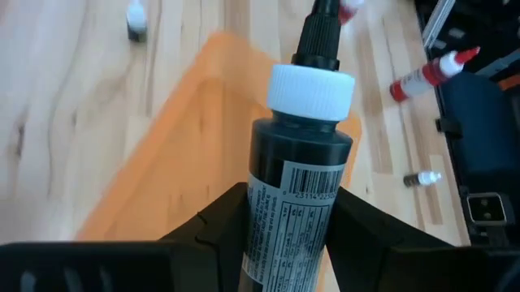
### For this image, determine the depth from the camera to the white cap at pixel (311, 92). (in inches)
Around 3.1 in.

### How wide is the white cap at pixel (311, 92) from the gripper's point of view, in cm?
Around 1.5 cm.

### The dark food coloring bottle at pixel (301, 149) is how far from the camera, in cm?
Around 7.8 cm.

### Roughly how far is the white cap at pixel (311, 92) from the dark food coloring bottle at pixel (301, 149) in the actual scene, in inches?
Around 0.7 in.

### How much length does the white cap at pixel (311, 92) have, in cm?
Around 2.6 cm.

